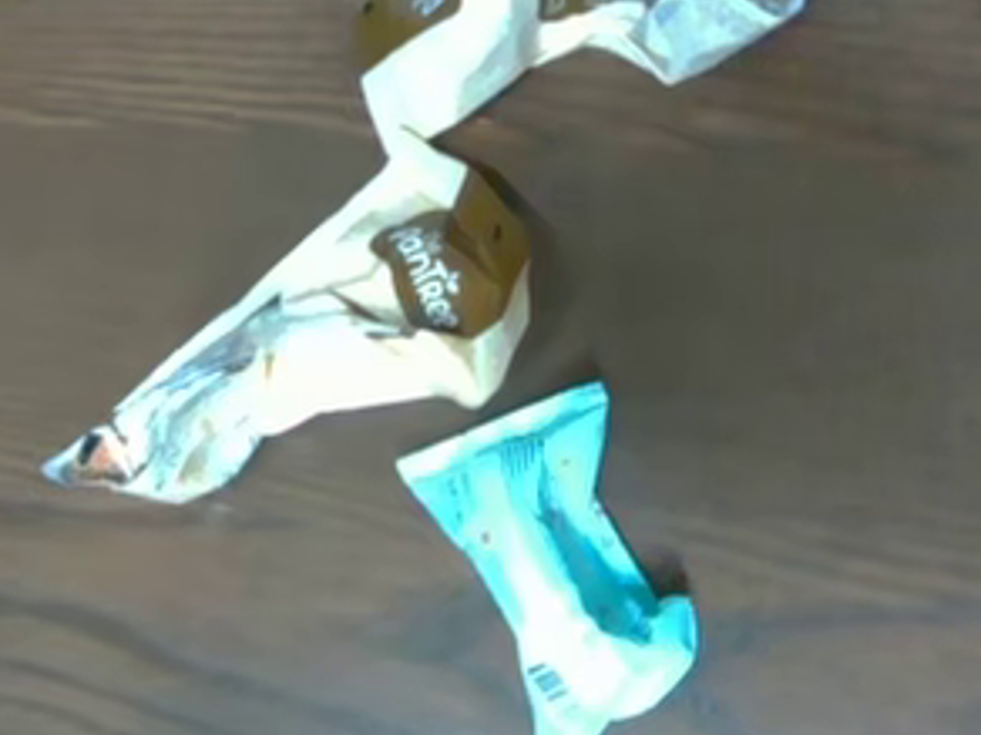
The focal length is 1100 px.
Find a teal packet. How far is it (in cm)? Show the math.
Location: (562, 572)
Opposite edges: (497, 421), (636, 715)
Size in the image = sqrt((636 - 497)^2 + (715 - 421)^2) = 325 px
Real size: about 11.4 cm
Distance from the camera = focal length * real size / size in the image = 1100 * 11.4 / 325 = 38.6 cm
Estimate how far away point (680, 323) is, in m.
0.449
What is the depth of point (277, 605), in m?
0.447
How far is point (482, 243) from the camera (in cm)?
44.8
